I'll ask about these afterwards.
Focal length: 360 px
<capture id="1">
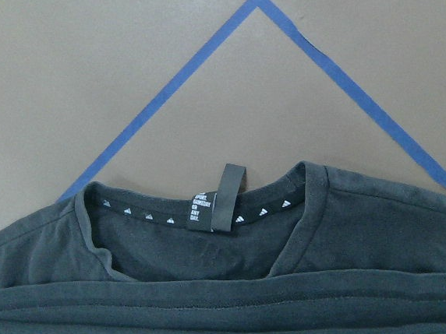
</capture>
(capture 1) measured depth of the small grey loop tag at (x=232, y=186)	28.5 centimeters
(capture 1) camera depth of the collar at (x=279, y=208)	27.8 centimeters
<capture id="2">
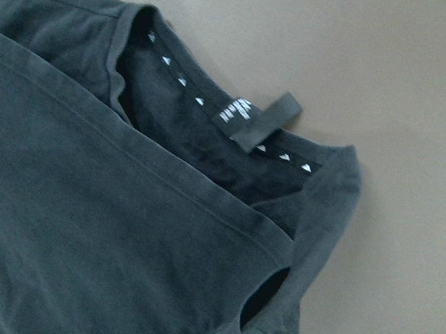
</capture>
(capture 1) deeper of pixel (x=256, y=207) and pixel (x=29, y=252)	pixel (x=29, y=252)
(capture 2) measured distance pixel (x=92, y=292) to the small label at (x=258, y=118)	18.0 centimeters
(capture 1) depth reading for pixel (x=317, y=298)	26.4 centimeters
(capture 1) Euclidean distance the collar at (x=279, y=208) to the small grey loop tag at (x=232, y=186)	4.0 centimeters
